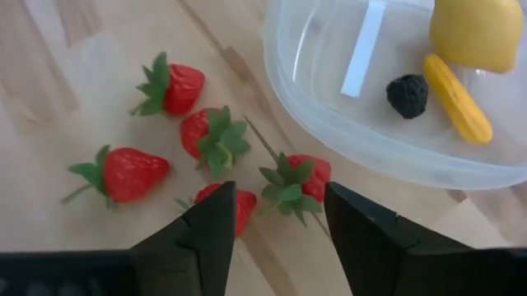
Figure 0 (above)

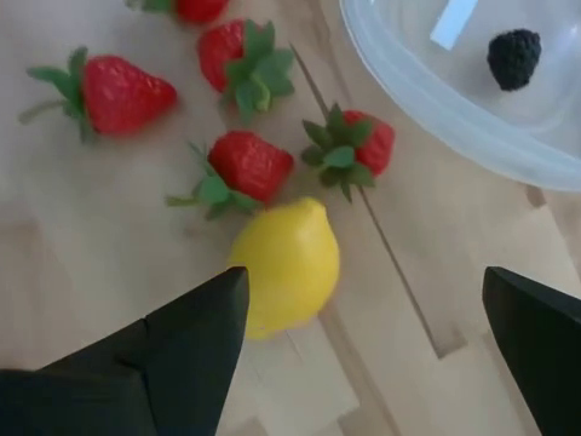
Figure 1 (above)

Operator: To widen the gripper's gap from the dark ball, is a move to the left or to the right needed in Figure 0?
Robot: left
